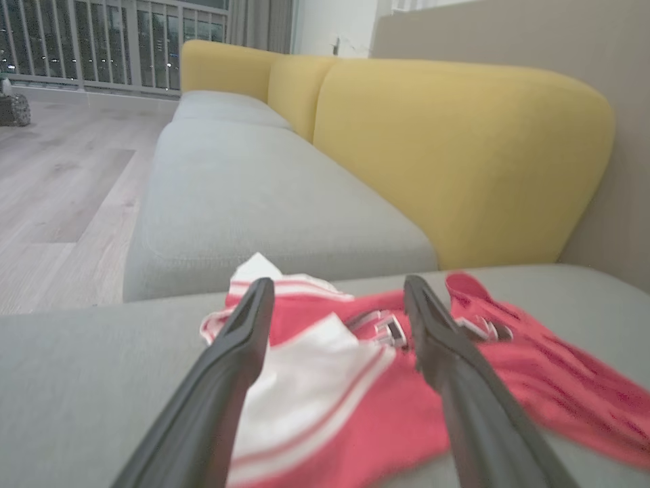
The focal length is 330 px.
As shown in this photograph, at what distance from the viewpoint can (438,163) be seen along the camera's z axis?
2.324 feet

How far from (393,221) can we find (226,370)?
634 mm

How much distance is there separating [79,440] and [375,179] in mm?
861

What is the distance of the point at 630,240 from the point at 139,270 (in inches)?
35.01

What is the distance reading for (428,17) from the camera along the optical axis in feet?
4.006

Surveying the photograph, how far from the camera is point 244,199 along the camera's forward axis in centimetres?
62.0

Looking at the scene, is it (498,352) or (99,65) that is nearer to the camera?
(498,352)

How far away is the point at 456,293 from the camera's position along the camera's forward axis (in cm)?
35.2

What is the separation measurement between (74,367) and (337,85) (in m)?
1.238

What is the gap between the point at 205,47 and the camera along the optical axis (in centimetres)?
225.9

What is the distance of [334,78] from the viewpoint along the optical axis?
51.09 inches

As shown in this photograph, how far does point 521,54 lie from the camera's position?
849mm

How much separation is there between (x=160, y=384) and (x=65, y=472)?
0.237 ft

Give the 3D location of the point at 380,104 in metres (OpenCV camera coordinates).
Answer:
(0.161, -0.405, 0.944)

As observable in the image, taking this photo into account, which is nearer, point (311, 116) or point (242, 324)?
point (242, 324)

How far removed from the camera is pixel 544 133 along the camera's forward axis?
0.557 meters

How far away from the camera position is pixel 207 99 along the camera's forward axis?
1782 mm

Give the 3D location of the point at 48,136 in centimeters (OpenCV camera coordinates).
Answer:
(-169.5, -65.7, 198.5)

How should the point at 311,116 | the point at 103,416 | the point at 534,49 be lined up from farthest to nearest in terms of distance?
the point at 311,116 → the point at 534,49 → the point at 103,416

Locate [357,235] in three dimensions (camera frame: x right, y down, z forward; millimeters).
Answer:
(59, -16, 603)

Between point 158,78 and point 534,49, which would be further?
point 158,78

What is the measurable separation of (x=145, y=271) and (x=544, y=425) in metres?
0.499

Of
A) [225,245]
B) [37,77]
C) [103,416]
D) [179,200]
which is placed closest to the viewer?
[103,416]
